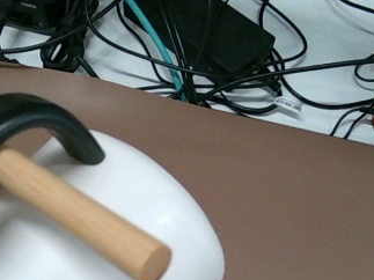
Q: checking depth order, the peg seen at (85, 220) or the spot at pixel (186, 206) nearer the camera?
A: the peg seen at (85, 220)
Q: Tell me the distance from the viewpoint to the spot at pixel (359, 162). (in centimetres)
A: ~52 cm
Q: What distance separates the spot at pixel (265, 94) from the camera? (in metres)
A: ~0.56 m
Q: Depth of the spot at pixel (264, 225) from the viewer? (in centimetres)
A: ~46 cm
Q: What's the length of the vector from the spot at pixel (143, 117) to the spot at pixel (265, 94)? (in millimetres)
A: ~155 mm
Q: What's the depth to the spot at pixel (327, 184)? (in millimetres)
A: ~497 mm
